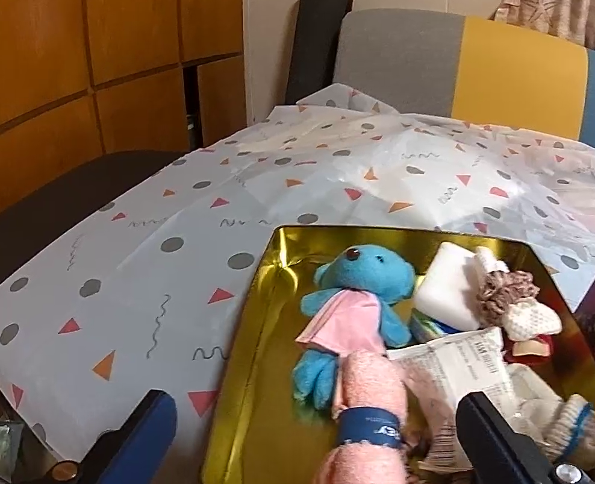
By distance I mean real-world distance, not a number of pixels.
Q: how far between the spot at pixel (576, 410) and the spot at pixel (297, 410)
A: 201 millimetres
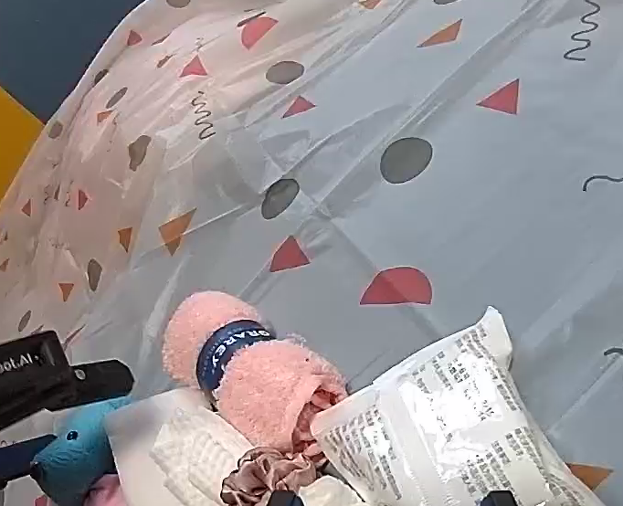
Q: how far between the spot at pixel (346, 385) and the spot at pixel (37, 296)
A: 544 millimetres
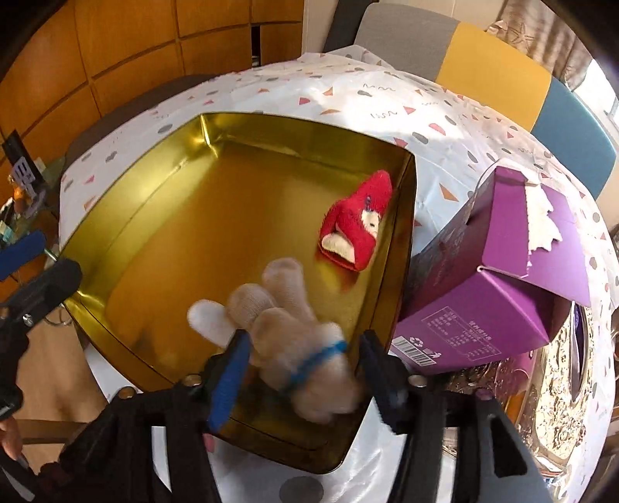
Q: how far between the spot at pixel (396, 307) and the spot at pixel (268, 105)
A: 396 millimetres
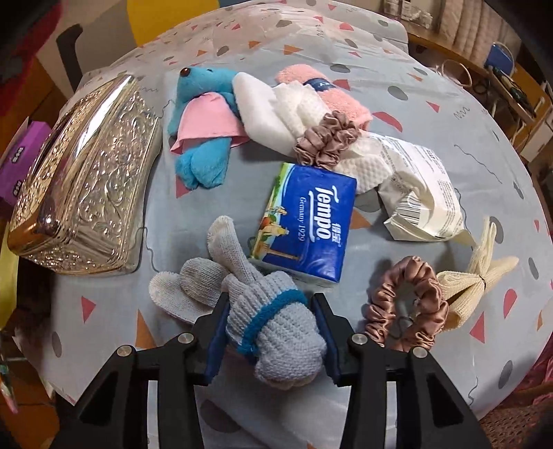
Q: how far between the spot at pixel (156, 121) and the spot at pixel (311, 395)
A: 282 millimetres
